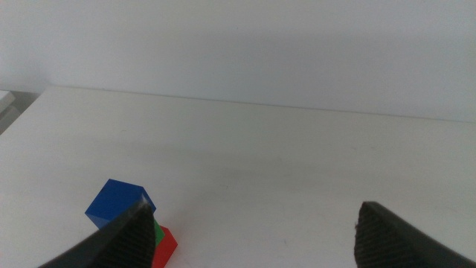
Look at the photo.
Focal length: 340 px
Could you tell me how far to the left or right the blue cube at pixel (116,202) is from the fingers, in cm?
left 15.0 cm

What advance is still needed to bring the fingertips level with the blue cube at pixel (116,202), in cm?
24.0 cm

